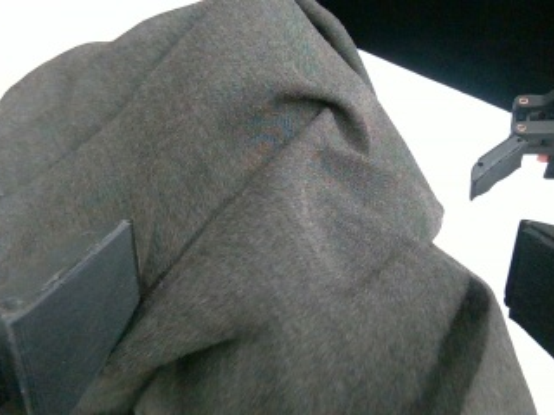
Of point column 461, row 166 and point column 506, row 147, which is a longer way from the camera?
point column 461, row 166
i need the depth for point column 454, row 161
13.9 inches
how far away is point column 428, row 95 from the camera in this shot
15.6 inches
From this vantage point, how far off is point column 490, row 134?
15.0 inches
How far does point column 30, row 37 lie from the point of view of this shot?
13.9 inches
